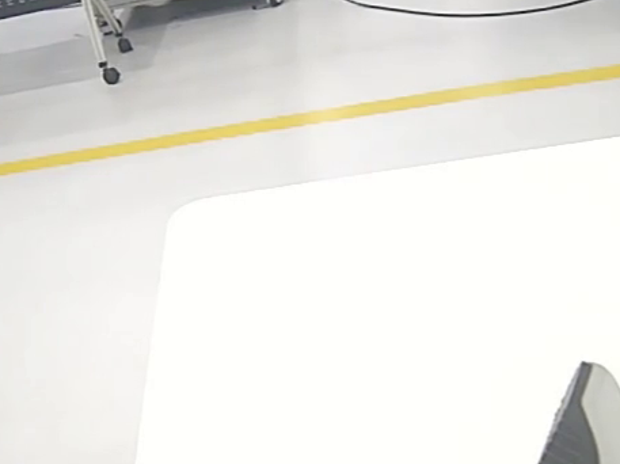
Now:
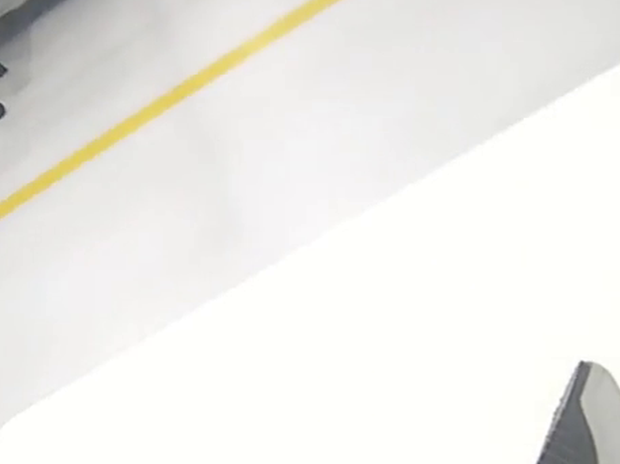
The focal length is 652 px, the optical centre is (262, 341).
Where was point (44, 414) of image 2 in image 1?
[236, 204]
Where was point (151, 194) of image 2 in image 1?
[232, 192]
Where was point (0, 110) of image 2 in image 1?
[115, 77]
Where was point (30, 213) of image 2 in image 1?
[111, 168]
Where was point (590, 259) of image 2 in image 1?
out of view
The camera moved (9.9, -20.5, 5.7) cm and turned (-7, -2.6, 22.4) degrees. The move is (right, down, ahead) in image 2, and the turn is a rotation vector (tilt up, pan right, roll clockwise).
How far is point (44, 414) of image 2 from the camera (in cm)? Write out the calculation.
Same point in image 1: (236, 204)
Lens distortion: small
Without the rotation = (236, 204) rotated by (7, 2.6, -22.4) degrees = (197, 136)
Shift in y = 136 − 414 = -278 px
Pixels from centre = 136 − 341 = -205 px
Depth = (focal length × move down − pixels from centre × move ahead) / shift = (652 × (-20.5) − (-205) × 5.7) / (-278) = (-13366 − (-1168.5)) / (-278) = -12197.5 / (-278) = 43.9 cm
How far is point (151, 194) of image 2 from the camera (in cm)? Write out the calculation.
Same point in image 1: (232, 192)
Lens distortion: small
Without the rotation = (232, 192) rotated by (7, 2.6, -22.4) degrees = (188, 126)
Shift in y = 126 − 194 = -68 px
Pixels from centre = 126 − 341 = -215 px
Depth = (focal length × move down − pixels from centre × move ahead) / shift = (652 × (-20.5) − (-215) × 5.7) / (-68) = (-13366 − (-1225.5)) / (-68) = -12140.5 / (-68) = 178.5 cm
